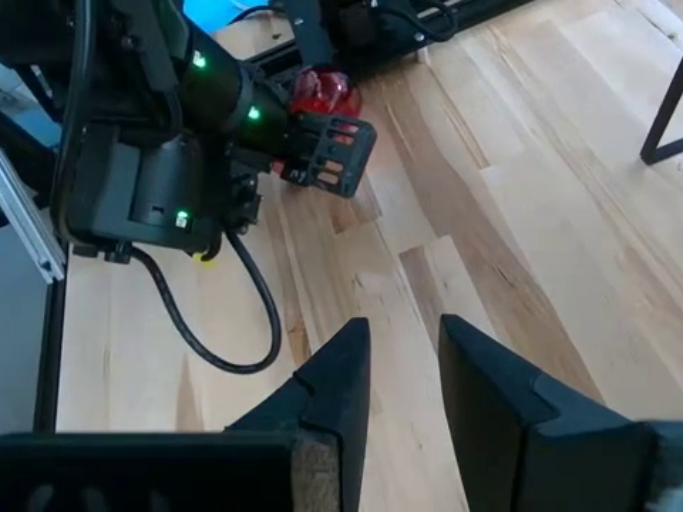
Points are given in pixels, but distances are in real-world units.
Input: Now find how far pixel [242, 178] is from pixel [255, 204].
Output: about 2.4 centimetres
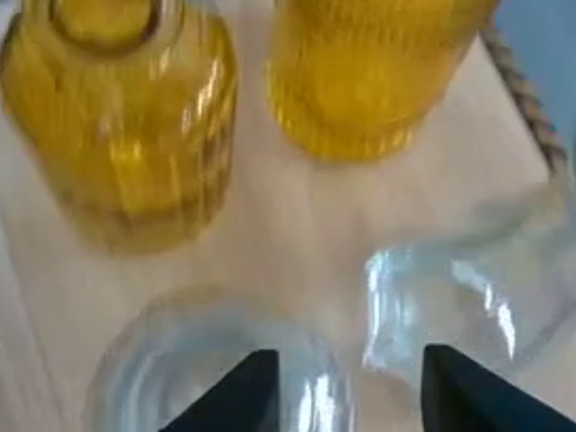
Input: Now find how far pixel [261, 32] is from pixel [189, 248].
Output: about 9.2 centimetres
